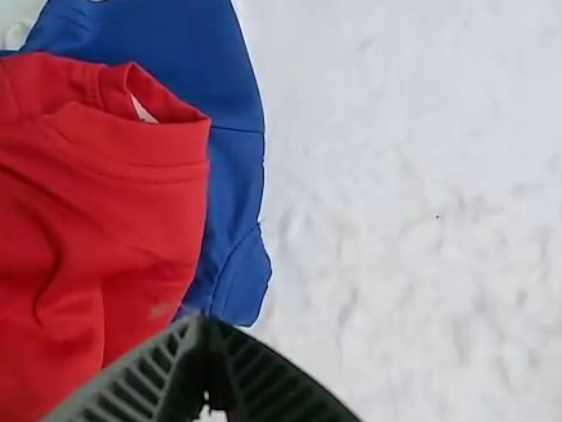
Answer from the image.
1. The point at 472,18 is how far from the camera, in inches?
About 13.0 inches
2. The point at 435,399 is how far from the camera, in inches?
About 11.7 inches
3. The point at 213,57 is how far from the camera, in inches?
About 11.9 inches
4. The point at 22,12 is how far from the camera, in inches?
About 13.4 inches
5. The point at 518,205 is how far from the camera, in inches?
About 12.3 inches
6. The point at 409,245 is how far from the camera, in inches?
About 12.2 inches
